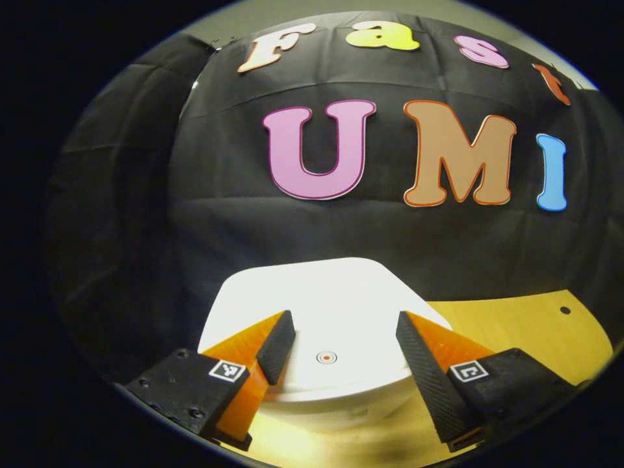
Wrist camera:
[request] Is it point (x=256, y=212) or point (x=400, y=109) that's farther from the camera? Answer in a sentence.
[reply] Point (x=256, y=212) lies farther out.
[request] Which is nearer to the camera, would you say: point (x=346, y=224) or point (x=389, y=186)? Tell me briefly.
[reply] Should be point (x=389, y=186).
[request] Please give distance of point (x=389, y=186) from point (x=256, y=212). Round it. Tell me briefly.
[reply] Somewhere around 15 inches.
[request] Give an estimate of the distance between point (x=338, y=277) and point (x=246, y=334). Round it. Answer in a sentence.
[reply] My estimate is 6 inches.
